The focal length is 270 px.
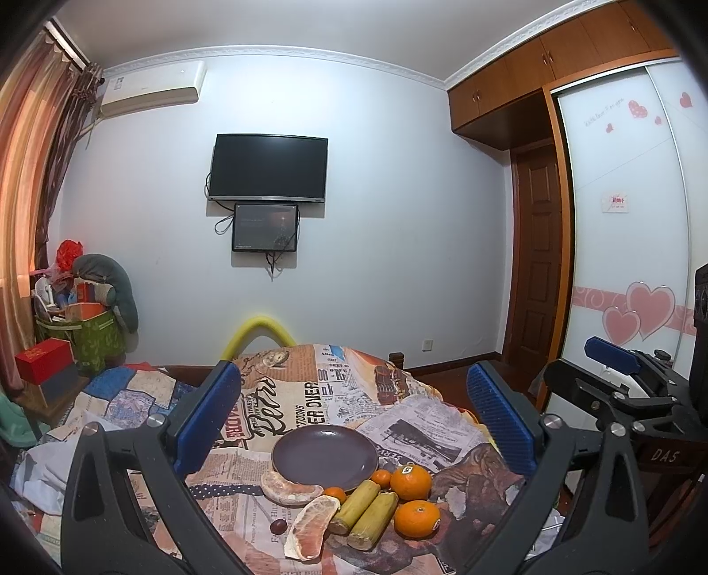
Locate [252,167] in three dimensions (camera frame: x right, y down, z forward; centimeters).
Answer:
(-61.8, -71.0, 145.2)

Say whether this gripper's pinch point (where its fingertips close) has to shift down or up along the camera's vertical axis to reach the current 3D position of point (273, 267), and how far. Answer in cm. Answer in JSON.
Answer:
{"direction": "up", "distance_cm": 14.8}

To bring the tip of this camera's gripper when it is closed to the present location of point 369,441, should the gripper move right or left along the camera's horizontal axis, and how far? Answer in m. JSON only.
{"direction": "right", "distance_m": 0.029}

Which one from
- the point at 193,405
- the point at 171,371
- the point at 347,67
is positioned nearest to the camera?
the point at 193,405

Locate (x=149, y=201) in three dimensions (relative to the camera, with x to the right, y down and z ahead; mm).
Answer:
(-1317, -539, 1316)

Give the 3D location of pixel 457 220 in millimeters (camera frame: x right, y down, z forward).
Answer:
(823, -527, 2040)

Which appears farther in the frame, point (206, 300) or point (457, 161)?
point (457, 161)

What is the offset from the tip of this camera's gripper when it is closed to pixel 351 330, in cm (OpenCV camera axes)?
(-2.3, 27.6, 173.2)

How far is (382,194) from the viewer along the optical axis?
1.811 m

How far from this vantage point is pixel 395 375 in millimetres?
882

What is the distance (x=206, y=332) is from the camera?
1.539m

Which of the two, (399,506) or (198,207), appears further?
(198,207)

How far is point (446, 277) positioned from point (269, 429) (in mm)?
1845

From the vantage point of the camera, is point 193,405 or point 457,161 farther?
point 457,161

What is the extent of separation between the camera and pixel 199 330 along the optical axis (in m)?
1.521

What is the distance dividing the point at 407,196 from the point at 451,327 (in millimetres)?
1115

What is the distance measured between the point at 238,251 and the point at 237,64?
1410mm

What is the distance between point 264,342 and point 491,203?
7.131ft

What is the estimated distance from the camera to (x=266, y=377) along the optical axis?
0.728 meters

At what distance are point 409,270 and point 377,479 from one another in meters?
1.689

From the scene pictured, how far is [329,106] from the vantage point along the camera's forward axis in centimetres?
160.9

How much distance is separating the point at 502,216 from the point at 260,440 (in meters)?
2.547

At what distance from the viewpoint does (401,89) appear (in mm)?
1752

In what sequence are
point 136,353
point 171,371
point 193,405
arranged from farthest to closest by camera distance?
point 136,353, point 171,371, point 193,405

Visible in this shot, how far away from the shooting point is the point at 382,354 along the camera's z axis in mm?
1966

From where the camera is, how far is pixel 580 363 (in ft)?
3.344

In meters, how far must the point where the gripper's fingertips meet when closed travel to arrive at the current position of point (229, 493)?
0.387
